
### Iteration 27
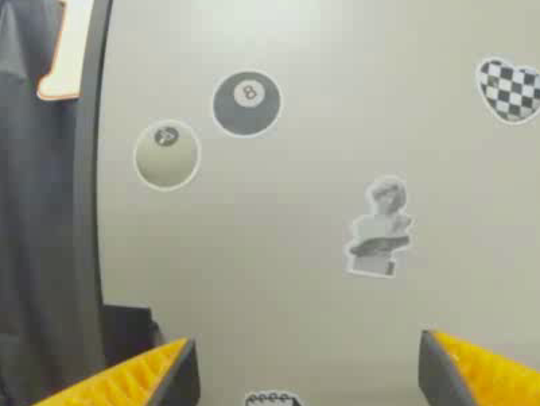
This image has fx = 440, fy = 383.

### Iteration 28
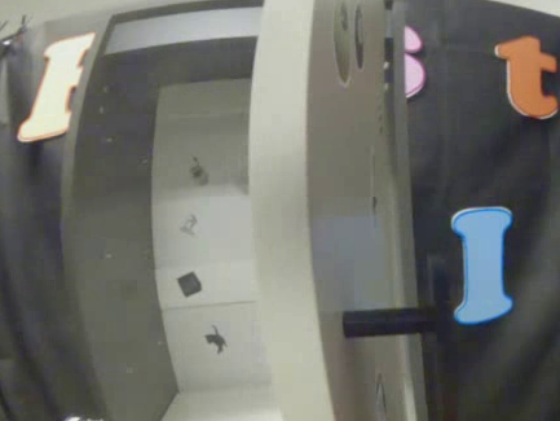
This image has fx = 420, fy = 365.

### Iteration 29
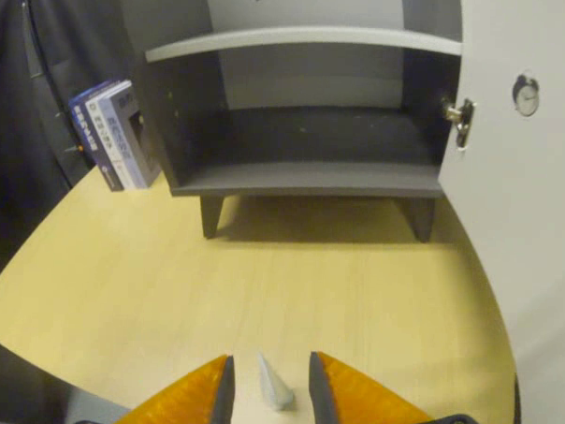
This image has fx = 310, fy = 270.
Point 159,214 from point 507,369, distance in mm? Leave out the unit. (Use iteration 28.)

711

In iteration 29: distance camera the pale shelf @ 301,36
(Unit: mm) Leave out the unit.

250


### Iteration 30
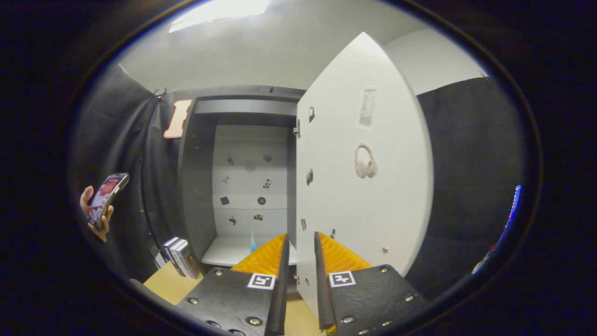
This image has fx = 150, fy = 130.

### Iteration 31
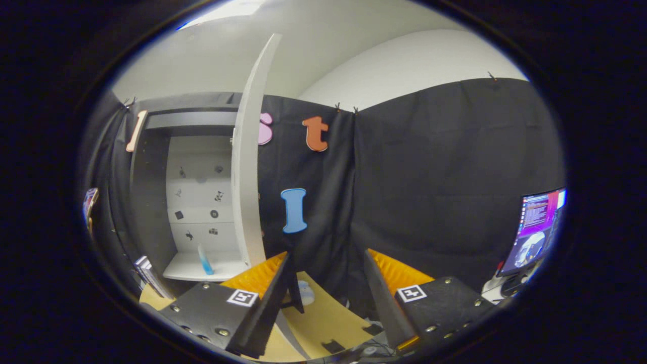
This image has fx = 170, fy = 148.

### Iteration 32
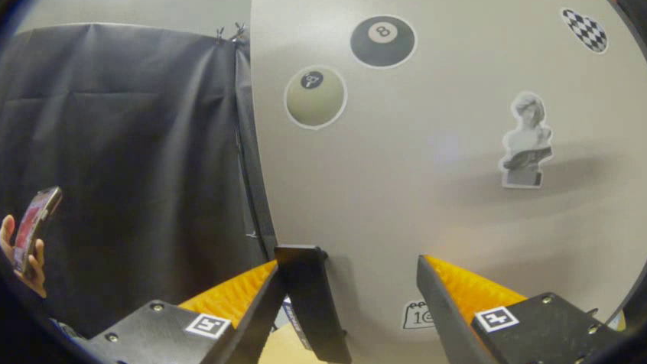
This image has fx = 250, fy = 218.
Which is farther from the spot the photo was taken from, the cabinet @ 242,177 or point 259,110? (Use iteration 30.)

cabinet @ 242,177

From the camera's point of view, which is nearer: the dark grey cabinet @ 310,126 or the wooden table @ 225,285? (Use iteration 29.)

wooden table

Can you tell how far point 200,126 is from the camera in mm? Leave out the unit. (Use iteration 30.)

470

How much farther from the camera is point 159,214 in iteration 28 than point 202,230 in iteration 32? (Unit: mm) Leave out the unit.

111

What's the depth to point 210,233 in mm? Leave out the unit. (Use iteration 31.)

605

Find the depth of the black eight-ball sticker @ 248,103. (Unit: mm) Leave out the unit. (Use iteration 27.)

248

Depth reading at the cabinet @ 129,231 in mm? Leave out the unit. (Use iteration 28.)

642

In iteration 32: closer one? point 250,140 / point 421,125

point 421,125

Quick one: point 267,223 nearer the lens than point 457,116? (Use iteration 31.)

no

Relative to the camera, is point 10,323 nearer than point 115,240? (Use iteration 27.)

no

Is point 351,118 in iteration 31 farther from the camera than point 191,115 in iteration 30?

yes

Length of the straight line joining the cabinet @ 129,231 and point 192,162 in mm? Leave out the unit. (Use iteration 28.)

194

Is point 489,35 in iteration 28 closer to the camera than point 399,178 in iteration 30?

no

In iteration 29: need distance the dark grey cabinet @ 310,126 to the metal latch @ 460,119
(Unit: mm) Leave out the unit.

320

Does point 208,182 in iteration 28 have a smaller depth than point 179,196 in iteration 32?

no

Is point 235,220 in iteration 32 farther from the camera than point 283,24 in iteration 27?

yes

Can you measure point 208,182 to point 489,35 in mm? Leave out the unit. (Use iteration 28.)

578

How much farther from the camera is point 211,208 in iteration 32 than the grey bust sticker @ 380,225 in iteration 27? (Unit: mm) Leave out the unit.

444

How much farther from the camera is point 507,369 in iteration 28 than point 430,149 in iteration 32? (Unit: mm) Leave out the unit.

506

